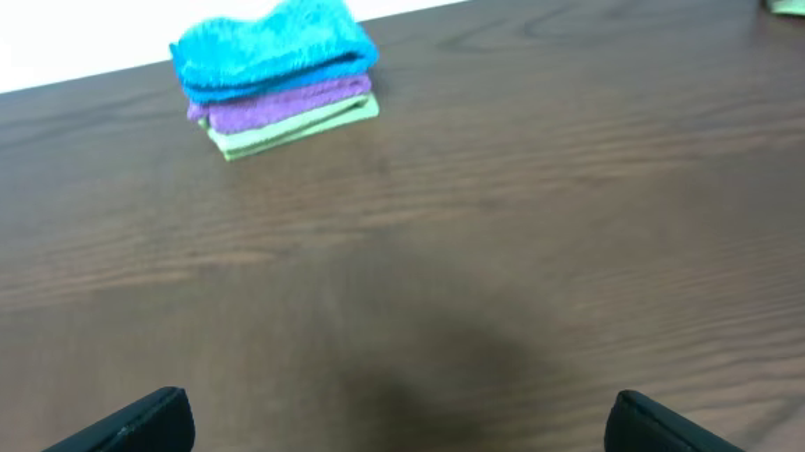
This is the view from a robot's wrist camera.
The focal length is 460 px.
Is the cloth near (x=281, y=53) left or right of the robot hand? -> Left
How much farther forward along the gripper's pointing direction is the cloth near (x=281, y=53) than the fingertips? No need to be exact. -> Roughly 33 cm
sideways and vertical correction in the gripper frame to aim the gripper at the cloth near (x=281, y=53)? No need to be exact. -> 9 cm to the left; 6 cm up
